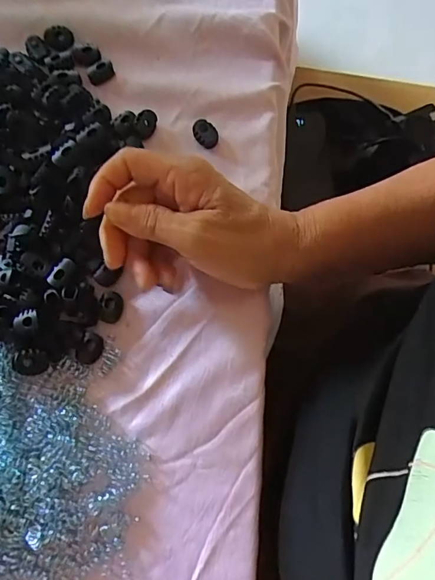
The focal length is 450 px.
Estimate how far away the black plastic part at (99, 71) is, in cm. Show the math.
Edges: (88, 78), (113, 66)
True size ≈ 2.2 cm
Apparent size = √((113 - 88)² + (78 - 66)²) = 28 px
Distance = focal length × true size / apparent size = 450 × 2.2 / 28 = 35.4 cm
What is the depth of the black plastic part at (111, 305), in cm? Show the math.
Edges: (111, 291), (111, 324)
True size ≈ 2.4 cm
Apparent size = 324 - 291 = 33 px
Distance = focal length × true size / apparent size = 450 × 2.4 / 33 = 32.7 cm
